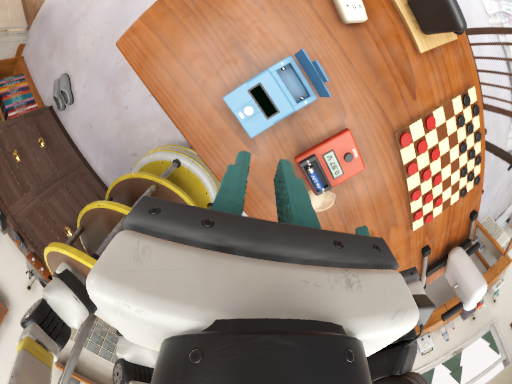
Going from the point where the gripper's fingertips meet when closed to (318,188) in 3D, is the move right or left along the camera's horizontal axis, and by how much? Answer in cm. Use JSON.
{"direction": "right", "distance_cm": 10.6}

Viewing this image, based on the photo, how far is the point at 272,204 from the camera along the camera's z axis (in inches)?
16.15

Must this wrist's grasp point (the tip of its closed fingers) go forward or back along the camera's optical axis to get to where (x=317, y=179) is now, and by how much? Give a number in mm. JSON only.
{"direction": "forward", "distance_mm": 156}

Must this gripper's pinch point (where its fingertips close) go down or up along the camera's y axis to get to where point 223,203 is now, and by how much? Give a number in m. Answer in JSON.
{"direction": "down", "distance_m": 0.029}

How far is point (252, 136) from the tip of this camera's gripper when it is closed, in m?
0.144

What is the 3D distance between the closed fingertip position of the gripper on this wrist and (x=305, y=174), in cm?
17.9

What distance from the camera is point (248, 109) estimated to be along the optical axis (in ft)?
0.931

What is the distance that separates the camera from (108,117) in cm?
101.9

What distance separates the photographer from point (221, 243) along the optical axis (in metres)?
0.062

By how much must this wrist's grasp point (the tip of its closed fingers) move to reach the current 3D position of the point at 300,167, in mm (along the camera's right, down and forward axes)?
(70, -19, 154)

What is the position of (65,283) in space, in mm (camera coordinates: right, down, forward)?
(-508, 244, 324)

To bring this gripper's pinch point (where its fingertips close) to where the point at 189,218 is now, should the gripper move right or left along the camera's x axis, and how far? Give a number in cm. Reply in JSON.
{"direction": "left", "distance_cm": 3.0}

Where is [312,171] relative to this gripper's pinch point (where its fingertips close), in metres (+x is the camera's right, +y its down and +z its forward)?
(0.090, -0.012, 0.150)

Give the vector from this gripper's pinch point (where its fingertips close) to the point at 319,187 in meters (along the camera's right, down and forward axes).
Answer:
(0.107, 0.015, 0.163)

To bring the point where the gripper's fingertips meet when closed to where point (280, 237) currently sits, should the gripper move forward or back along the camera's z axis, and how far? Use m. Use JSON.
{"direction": "back", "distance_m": 0.114}

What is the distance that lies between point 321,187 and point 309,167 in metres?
0.044

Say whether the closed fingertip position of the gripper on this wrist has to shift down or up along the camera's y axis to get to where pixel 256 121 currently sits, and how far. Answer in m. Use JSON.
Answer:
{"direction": "up", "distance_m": 0.086}

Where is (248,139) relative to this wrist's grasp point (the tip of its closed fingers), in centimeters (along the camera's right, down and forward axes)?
(-1.9, -6.9, 16.0)
